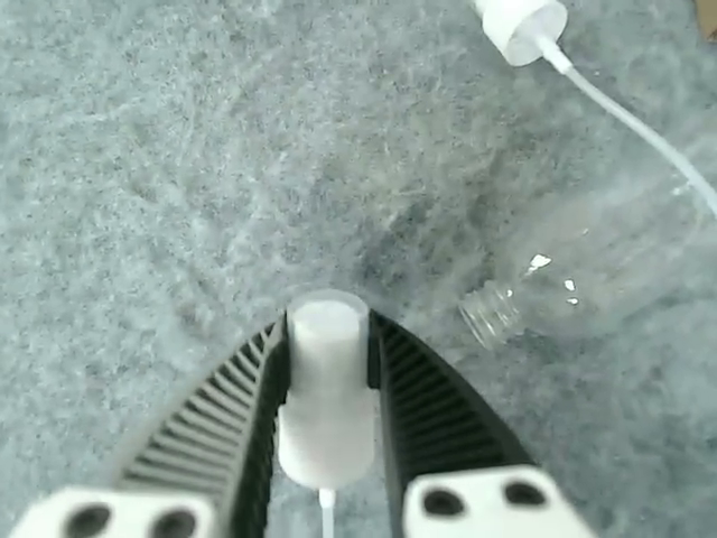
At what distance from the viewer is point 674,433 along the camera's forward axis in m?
0.158

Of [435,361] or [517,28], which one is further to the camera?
[517,28]

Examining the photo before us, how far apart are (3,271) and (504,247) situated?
0.182 metres

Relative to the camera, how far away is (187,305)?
0.179 m

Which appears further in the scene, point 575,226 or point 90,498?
point 575,226

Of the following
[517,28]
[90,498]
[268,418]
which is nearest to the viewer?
[90,498]

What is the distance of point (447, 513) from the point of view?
0.247 feet

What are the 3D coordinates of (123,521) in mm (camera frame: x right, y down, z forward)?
(-32, 34, 70)

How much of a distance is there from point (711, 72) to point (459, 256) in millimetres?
104

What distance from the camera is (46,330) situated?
0.184 metres

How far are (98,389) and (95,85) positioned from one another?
113 mm

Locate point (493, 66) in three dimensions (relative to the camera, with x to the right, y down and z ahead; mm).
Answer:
(47, -72, 176)

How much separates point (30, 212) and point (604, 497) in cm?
22.2

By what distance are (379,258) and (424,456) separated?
9.4 cm

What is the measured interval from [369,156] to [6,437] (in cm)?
16.5

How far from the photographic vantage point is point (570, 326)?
0.165 m

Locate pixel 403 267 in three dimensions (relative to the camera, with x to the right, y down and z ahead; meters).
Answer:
(0.016, -0.002, 0.172)

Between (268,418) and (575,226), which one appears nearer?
(268,418)

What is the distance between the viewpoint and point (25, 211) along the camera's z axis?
190mm

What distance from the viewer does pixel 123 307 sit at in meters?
0.182

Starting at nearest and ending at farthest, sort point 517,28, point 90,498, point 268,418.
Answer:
point 90,498
point 268,418
point 517,28

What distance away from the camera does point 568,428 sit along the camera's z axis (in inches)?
6.37

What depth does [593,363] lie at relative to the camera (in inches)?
6.42
